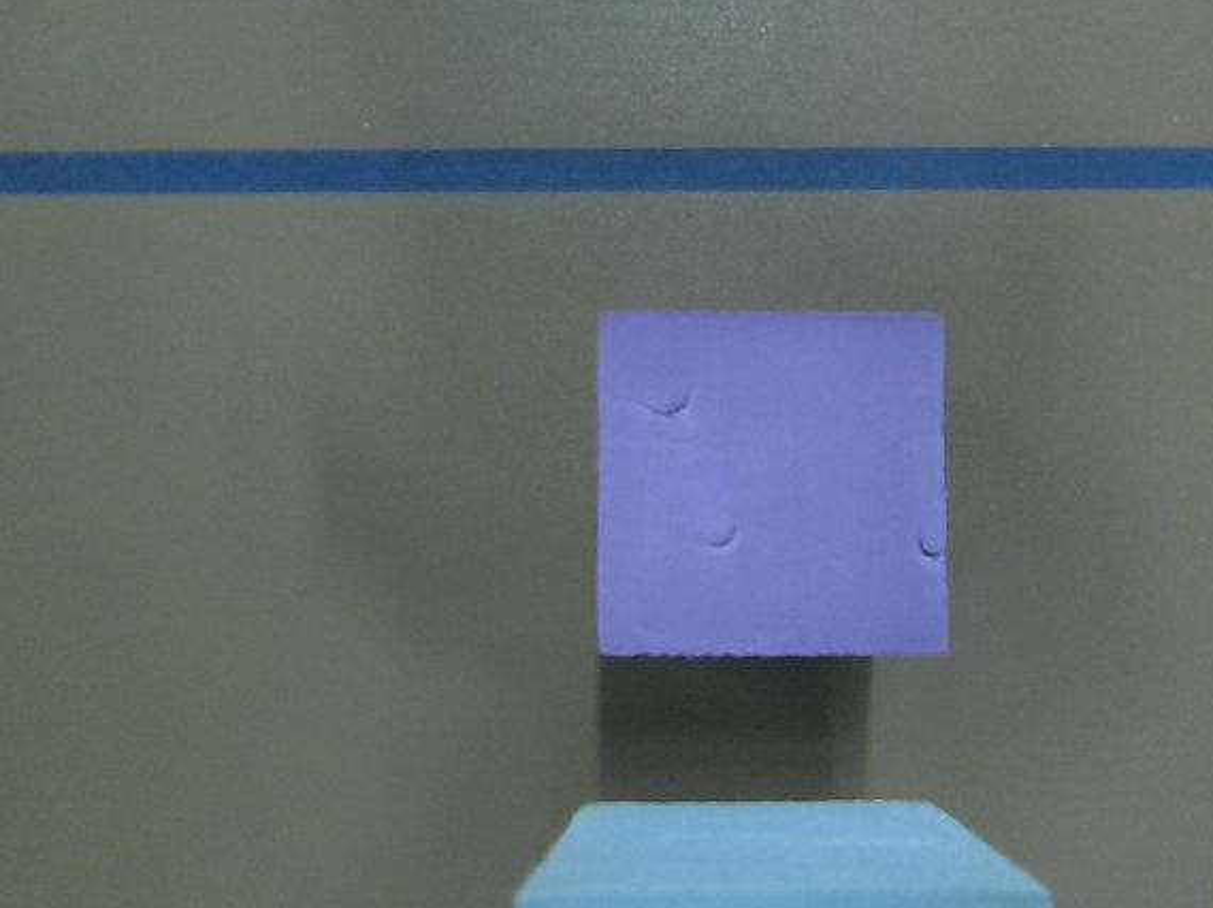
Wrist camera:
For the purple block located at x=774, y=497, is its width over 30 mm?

Yes.

